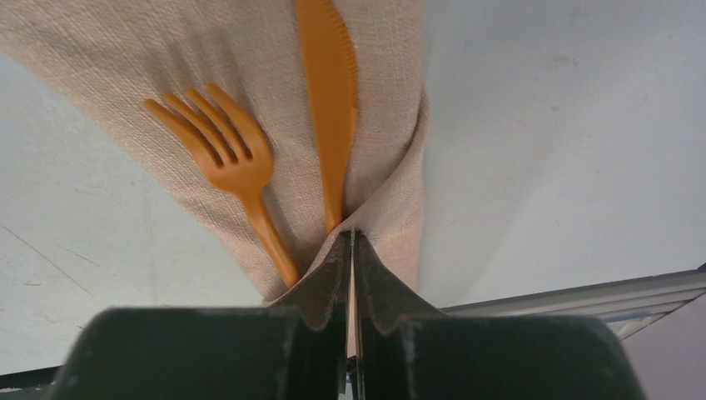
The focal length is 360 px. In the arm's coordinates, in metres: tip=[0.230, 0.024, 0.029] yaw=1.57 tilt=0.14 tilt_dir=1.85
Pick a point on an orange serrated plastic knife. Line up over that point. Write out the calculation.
Orange serrated plastic knife: pixel (327, 45)
Where the gripper would land: (345, 200)
Error right in the picture ≈ -0.005 m
Error up in the picture ≈ 0.080 m
Picture right, in the arm's axes = (cos(yaw), sin(yaw)) = (cos(1.57), sin(1.57)) = (0.001, 1.000)
Picture up, in the arm's axes = (-sin(yaw), cos(yaw)) = (-1.000, 0.001)
Move = error right × picture right + error up × picture up = -0.005 × (0.001, 1.000) + 0.080 × (-1.000, 0.001) = (-0.080, -0.005) m
Goal = tip + move = (0.230, 0.024) + (-0.080, -0.005) = (0.150, 0.019) m
Distance to move = √((-0.080)² + (-0.005)²) = 0.080 m
Lined up before the move (within 0.02 m)? 0.080 ≥ 0.02, so no
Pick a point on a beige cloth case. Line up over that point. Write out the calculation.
Beige cloth case: pixel (118, 52)
Where the gripper would land: (345, 200)
Error right in the picture ≈ -0.054 m
Error up in the picture ≈ 0.085 m
Picture right, in the arm's axes = (cos(yaw), sin(yaw)) = (cos(1.57), sin(1.57)) = (0.001, 1.000)
Picture up, in the arm's axes = (-sin(yaw), cos(yaw)) = (-1.000, 0.001)
Move = error right × picture right + error up × picture up = -0.054 × (0.001, 1.000) + 0.085 × (-1.000, 0.001) = (-0.085, -0.054) m
Goal = tip + move = (0.230, 0.024) + (-0.085, -0.054) = (0.145, -0.030) m
Distance to move = √((-0.085)² + (-0.054)²) = 0.101 m
Lined up before the move (within 0.02 m)? 0.101 ≥ 0.02, so no
